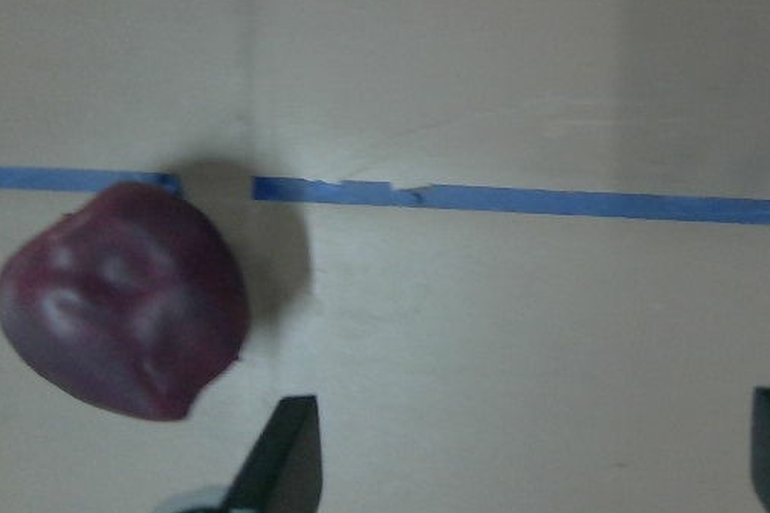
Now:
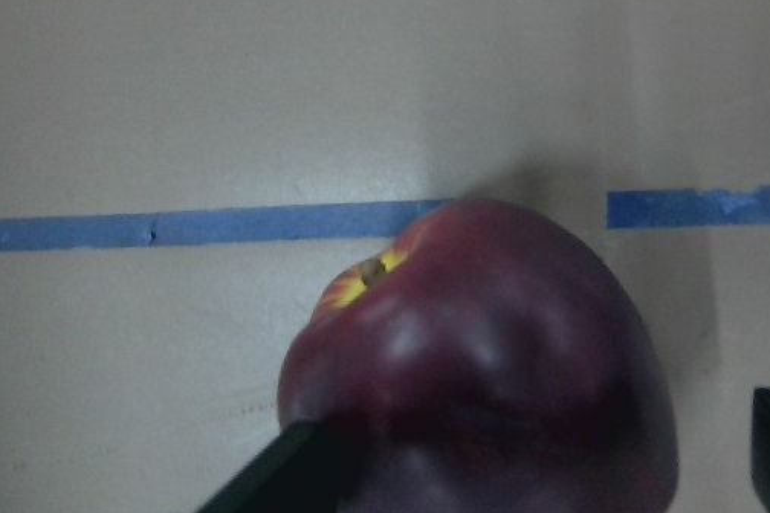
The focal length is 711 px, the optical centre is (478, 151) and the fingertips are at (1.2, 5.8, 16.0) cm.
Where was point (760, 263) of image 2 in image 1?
[341, 228]
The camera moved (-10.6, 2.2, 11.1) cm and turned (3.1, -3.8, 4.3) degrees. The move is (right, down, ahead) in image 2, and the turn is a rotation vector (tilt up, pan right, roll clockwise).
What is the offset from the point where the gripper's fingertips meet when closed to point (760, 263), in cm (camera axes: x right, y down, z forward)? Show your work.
Same point in image 1: (341, 228)
Lens distortion: small
Without the rotation = (341, 228) rotated by (-3.1, 3.8, -4.3) degrees = (396, 274)
Shift in x = 396 − 760 = -364 px
Pixels from centre = 396 − 478 = -82 px
Depth = (focal length × move right − pixels from centre × move ahead) / shift = (711 × (-10.6) − (-82) × 11.1) / (-364) = (-7536.6 − (-910.2)) / (-364) = -6626.4 / (-364) = 18.2 cm
Right of the camera = (x − centre x) × depth / focal length = (760 − 478) × 18.2 / 711 = 7.2 cm
Down from the camera = (y − centre y) × depth / focal length = (263 − 151) × 18.2 / 711 = 2.9 cm
From the fingertips = (right, down, depth) − fingertips = (7.2, 2.9, 18.2) − (1.2, 5.8, 16.0) = (6.0, -2.9, 2.2) cm
Would the fingertips close on that exact spot? no
